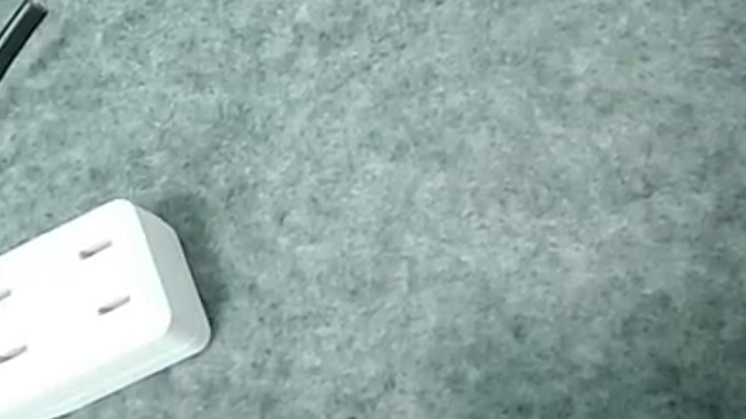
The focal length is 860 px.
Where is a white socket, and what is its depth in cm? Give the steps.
Position in the image: (60, 316)
Edges: (15, 247), (89, 403)
Size in pixels = sqrt((89 - 15)**2 + (403 - 247)**2) = 173 px
Real size ~ 3.3 cm
Distance from the camera = focal length * real size / size in pixels = 860 * 3.3 / 173 = 16.4 cm
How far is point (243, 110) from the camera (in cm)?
18.6
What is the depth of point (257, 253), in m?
0.177
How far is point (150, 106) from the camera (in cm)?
19.1
